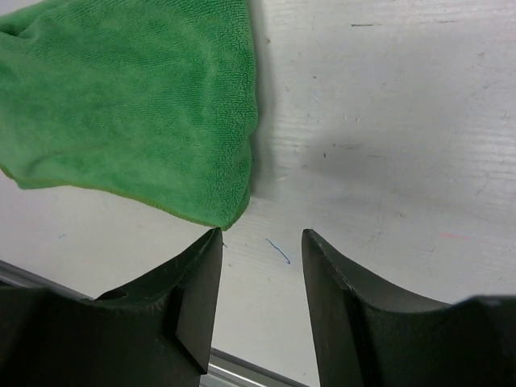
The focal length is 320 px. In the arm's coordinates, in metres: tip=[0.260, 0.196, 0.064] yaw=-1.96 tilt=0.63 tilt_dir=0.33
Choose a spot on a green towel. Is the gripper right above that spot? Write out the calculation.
Green towel: at (127, 100)
Spot straight below the gripper: (302, 194)
Error right in the image: about -0.105 m
Error up in the image: about 0.054 m
Image right, in the arm's axes = (cos(yaw), sin(yaw)) = (cos(-1.96), sin(-1.96)) = (-0.379, -0.925)
Image up, in the arm's axes = (-sin(yaw), cos(yaw)) = (0.925, -0.379)
Move = error right * image right + error up * image up = -0.105 * (-0.379, -0.925) + 0.054 * (0.925, -0.379) = (0.090, 0.077) m
Goal = tip + move = (0.260, 0.196) + (0.090, 0.077) = (0.350, 0.273) m
Distance to move = sqrt(0.090^2 + 0.077^2) = 0.118 m
Lined up (within 0.02 m)? 0.118 >= 0.02, so no
